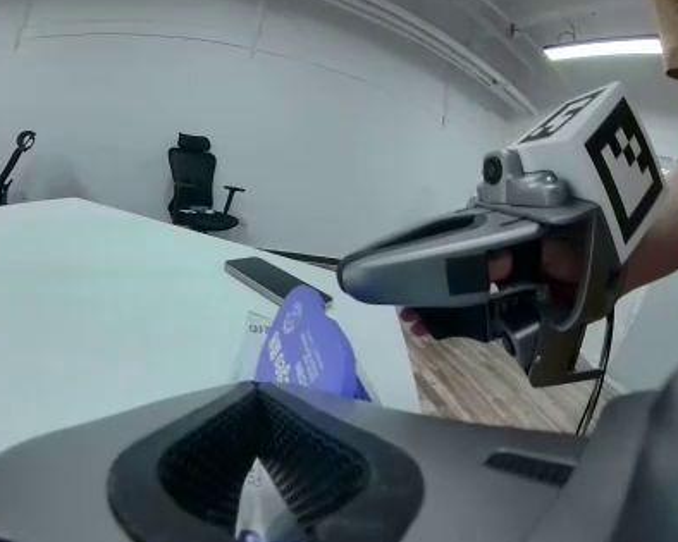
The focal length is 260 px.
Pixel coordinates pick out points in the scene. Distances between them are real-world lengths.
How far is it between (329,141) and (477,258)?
9.704 feet

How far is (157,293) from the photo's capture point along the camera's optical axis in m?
0.256

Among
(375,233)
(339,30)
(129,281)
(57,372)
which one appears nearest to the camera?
(57,372)

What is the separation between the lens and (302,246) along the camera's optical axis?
3.069 m

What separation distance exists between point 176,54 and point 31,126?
5.634ft

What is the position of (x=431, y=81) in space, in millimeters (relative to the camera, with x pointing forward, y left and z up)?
(3024, -1342, 2391)

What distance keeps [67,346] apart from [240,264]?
0.261 metres

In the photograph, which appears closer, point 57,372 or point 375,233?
point 57,372

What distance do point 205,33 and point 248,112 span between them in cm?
94.4

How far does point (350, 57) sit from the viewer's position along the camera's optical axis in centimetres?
246.5

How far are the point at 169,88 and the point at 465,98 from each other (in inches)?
151.38

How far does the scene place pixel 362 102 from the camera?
8.917 ft

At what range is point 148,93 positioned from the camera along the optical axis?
5.586 feet

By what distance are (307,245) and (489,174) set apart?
117.09 inches

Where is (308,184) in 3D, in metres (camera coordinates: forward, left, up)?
(2.807, 0.305, 0.957)

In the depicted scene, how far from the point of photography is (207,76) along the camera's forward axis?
6.256 ft

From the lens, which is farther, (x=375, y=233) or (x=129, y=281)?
(x=375, y=233)

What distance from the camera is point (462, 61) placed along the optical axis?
2.669 m

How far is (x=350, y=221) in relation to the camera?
3.214 meters

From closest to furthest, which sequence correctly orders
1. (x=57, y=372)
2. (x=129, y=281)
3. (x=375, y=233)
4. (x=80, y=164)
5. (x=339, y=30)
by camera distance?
(x=57, y=372) < (x=129, y=281) < (x=80, y=164) < (x=339, y=30) < (x=375, y=233)

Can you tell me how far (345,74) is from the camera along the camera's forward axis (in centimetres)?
251.4

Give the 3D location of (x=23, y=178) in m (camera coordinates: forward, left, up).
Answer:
(1.280, 3.139, 0.984)

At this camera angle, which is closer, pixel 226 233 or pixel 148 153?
pixel 148 153
